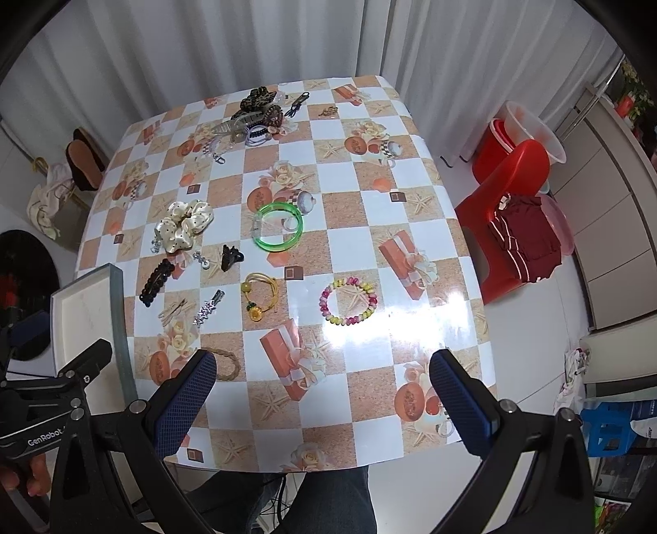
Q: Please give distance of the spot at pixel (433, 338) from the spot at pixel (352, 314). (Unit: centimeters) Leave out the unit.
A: 11.7
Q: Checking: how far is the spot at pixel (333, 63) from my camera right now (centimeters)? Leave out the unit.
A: 58.1
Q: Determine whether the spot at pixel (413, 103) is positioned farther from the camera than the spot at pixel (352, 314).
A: Yes.
